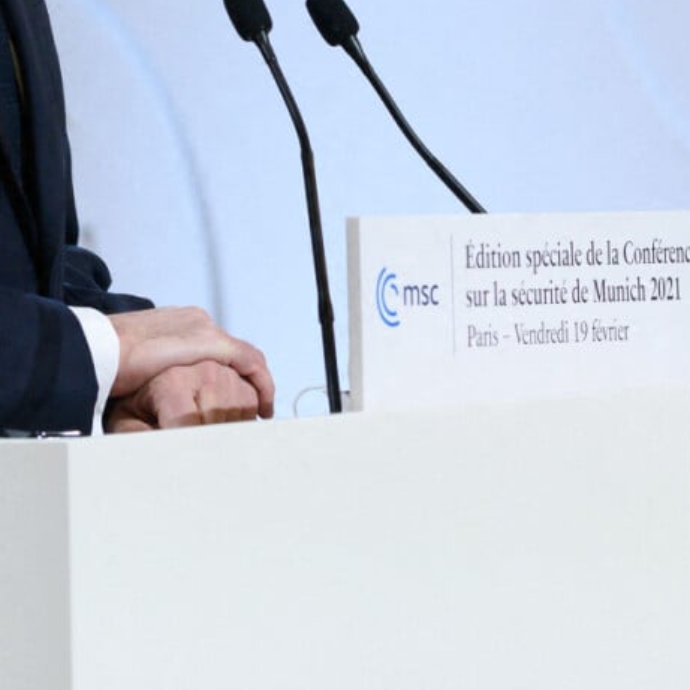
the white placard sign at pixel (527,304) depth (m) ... 1.89
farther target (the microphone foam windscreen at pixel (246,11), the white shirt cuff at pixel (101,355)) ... microphone foam windscreen
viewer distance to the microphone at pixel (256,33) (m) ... 2.27
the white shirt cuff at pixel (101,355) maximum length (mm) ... 91
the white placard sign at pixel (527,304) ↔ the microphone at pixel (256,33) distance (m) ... 0.49
